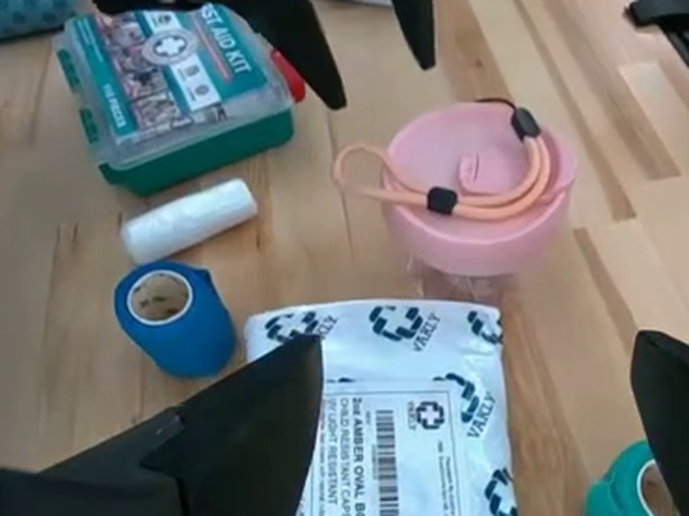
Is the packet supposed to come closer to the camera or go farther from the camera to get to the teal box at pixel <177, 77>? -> farther
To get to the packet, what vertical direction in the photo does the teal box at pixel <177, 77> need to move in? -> down
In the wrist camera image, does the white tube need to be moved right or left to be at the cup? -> right
